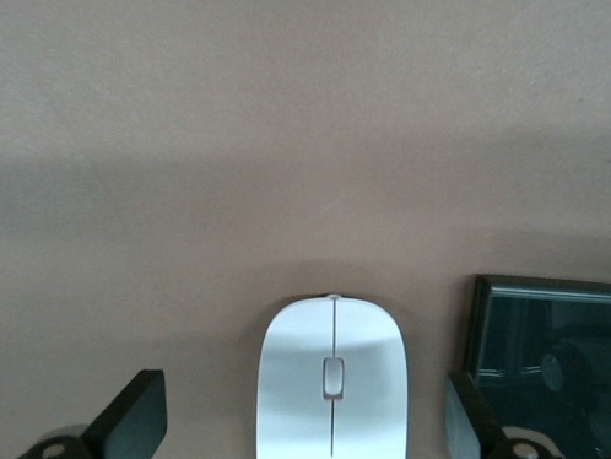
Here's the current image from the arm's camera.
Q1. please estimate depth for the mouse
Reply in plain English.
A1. Looks like 0.17 meters.

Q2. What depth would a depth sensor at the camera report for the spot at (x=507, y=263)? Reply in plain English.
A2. Estimated at 0.18 meters.

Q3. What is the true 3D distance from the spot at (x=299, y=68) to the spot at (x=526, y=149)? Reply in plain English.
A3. roughly 0.09 meters

